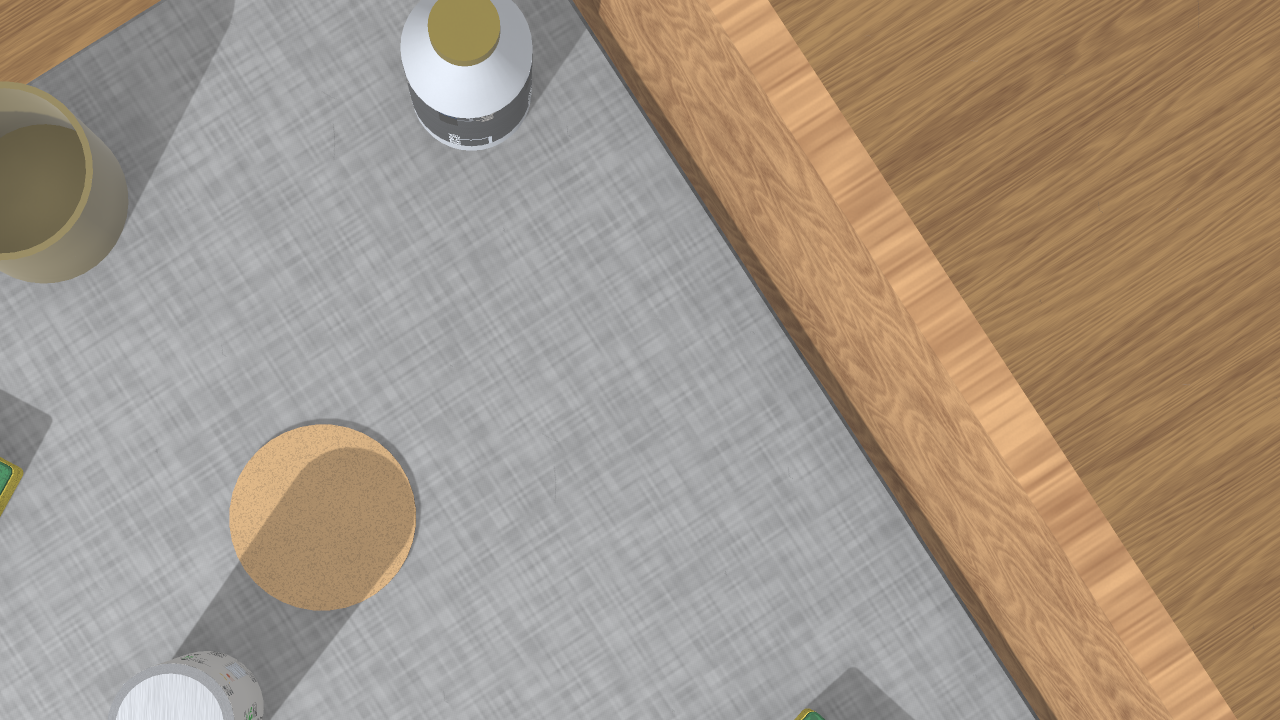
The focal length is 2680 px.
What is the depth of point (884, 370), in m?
1.136
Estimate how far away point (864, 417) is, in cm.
127.2
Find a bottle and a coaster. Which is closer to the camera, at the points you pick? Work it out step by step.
Bottle: at (468, 70), depth: about 113.2 cm
Coaster: at (322, 517), depth: about 125.4 cm
Comparison: 113.2 < 125.4
Closer to the camera: bottle
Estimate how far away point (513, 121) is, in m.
1.237
